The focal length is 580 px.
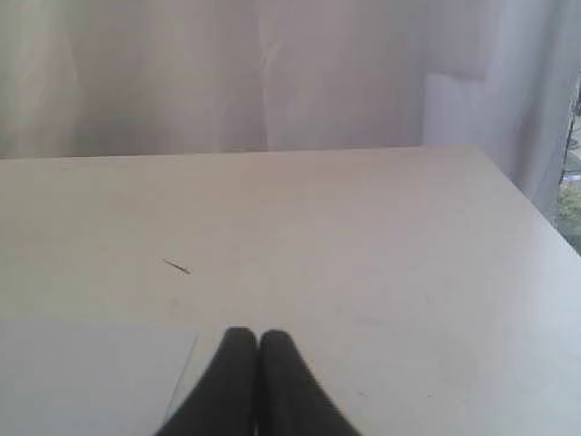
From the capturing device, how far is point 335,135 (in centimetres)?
81.8

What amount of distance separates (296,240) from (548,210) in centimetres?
53.0

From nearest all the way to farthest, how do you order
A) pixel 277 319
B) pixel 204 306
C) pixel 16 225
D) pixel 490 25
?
pixel 277 319
pixel 204 306
pixel 16 225
pixel 490 25

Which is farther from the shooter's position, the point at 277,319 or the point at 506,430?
the point at 506,430

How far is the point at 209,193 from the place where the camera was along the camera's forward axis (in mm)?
643

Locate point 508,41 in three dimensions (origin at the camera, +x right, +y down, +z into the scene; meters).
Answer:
(0.287, -0.232, 0.783)

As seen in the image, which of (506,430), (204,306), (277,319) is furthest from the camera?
(204,306)

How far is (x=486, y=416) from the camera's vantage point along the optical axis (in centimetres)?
35.4

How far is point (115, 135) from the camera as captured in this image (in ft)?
2.603

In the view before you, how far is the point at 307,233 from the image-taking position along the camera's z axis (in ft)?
1.829

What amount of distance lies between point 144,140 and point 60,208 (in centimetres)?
21.2

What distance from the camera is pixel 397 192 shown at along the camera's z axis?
2.077 feet

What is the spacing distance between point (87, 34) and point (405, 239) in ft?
1.593

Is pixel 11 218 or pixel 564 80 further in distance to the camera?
pixel 564 80

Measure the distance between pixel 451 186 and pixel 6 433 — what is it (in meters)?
0.489

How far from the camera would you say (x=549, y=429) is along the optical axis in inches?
13.59

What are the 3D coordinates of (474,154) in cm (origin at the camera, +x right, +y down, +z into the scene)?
(22.6, -7.9, 72.8)

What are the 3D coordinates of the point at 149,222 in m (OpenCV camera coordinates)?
(-0.144, 0.004, 0.583)

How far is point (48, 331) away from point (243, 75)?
45.2cm

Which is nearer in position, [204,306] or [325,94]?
[204,306]

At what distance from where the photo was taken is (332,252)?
524 mm

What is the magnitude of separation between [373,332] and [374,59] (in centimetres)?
45.9

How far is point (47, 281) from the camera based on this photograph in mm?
490
